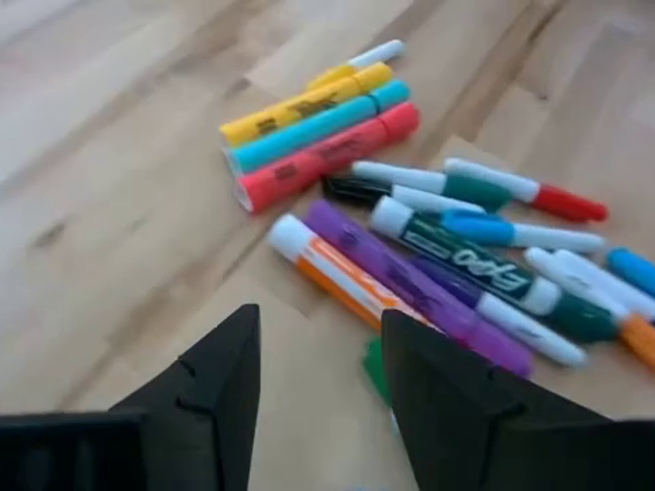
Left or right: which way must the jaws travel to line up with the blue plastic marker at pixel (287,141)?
Pretty sure it's left.
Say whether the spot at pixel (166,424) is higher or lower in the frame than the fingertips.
In the frame, the spot at pixel (166,424) appears lower than the fingertips.
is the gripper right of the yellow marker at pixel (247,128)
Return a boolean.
true
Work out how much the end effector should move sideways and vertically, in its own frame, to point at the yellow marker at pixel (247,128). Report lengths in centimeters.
The gripper should go 3.2 cm left and 3.5 cm up.
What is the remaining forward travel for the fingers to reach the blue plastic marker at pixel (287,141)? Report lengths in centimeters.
Roughly 14.8 cm ahead of the tips.
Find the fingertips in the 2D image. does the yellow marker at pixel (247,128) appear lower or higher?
In the 2D image, the yellow marker at pixel (247,128) appears higher than the fingertips.
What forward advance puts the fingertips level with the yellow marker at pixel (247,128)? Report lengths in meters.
Still 0.152 m.
